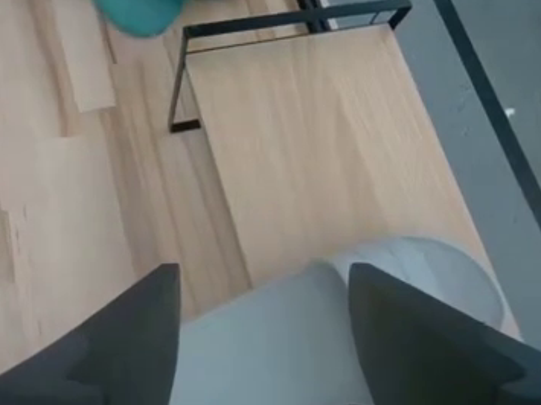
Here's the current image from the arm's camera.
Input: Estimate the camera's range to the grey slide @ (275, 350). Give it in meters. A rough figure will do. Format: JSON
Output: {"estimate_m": 0.32}
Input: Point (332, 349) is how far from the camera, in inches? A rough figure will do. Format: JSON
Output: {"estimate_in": 13}
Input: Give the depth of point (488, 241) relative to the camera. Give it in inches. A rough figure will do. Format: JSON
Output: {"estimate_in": 60}
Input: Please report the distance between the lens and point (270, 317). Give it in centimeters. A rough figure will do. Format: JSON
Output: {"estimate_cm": 32}
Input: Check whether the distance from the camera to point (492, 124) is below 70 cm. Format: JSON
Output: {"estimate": false}
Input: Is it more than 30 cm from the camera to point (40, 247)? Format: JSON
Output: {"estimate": true}
